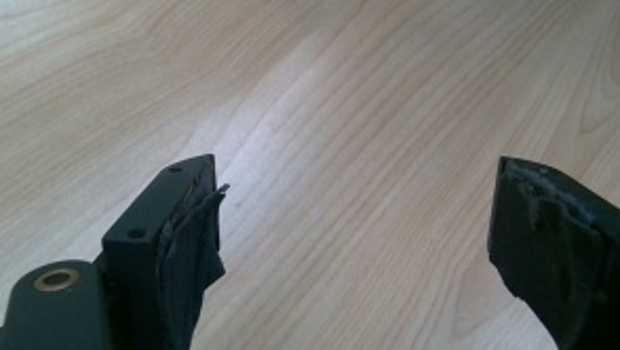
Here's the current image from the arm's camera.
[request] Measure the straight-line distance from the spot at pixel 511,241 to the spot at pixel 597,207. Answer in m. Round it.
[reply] 0.02 m.
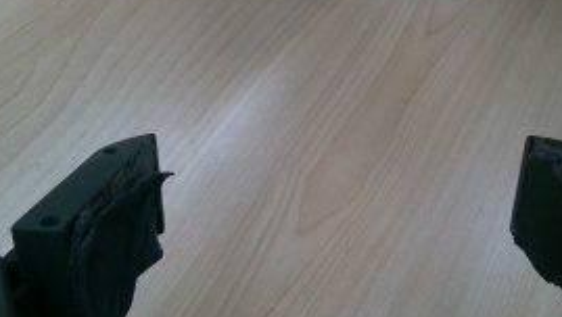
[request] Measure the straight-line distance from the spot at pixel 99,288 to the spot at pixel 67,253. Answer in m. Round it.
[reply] 0.01 m.
